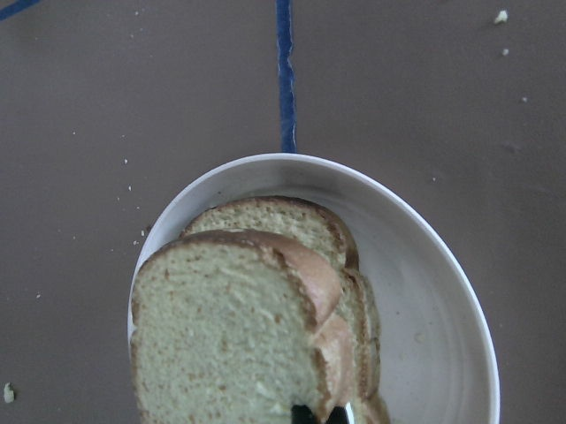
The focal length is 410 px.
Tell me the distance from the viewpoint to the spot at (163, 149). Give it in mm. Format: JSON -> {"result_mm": 271}
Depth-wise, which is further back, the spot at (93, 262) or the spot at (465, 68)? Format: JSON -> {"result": "spot at (93, 262)"}
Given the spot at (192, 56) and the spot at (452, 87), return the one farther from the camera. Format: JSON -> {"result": "spot at (192, 56)"}
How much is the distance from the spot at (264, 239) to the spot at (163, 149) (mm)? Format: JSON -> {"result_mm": 149}
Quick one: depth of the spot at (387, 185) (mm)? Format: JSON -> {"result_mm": 201}
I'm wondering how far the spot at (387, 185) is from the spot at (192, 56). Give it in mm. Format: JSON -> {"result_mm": 149}
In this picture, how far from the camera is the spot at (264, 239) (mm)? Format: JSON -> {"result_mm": 151}
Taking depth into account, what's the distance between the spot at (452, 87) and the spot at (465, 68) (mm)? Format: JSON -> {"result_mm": 9}
